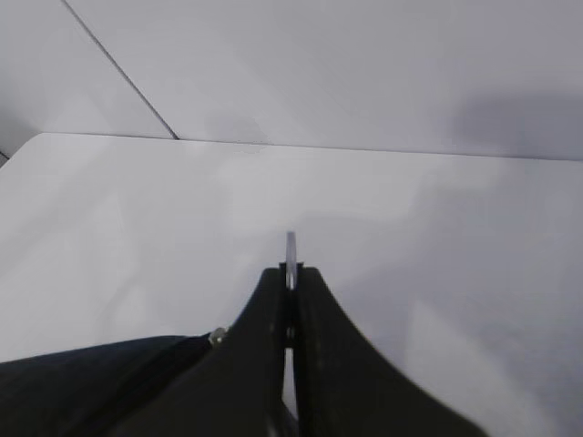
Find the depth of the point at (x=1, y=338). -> The depth is 392 mm.
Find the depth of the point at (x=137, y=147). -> The depth is 512 mm.
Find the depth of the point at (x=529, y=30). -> The depth is 212 mm.
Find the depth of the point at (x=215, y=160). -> The depth is 430 mm.
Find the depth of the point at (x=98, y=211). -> The depth is 459 mm.
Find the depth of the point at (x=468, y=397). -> The depth is 214 mm.
